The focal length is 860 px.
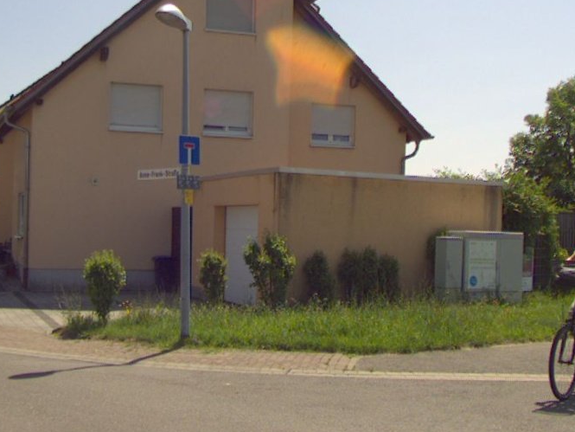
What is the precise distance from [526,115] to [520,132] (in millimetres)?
538

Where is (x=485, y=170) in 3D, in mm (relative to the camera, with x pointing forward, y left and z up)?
(20289, -4369, 965)

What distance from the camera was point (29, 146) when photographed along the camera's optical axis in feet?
70.5

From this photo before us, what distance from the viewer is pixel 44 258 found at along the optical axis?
21409 mm

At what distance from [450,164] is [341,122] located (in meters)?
5.37

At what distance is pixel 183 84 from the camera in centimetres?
2290

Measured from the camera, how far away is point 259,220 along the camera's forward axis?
684 inches

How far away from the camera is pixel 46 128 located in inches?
842

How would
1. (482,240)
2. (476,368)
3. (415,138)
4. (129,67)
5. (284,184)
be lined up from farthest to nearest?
1. (415,138)
2. (129,67)
3. (482,240)
4. (284,184)
5. (476,368)

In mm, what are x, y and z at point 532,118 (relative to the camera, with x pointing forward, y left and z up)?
(26398, -6980, 2721)

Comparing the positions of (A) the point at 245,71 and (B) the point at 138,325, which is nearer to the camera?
(B) the point at 138,325

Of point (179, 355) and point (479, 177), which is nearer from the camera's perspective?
point (179, 355)

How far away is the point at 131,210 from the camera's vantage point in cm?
2232

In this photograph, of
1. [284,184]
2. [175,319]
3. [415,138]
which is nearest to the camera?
[175,319]

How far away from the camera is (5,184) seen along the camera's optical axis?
31.6 metres

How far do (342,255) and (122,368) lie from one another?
755cm

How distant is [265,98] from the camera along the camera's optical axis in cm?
2385

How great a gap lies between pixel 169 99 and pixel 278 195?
7.55 meters

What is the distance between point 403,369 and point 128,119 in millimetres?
13682

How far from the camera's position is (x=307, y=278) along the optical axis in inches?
652

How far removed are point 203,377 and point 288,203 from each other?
7051 millimetres

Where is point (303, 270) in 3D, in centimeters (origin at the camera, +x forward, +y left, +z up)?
(1648, -25, -99)

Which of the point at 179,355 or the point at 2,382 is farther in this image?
the point at 179,355
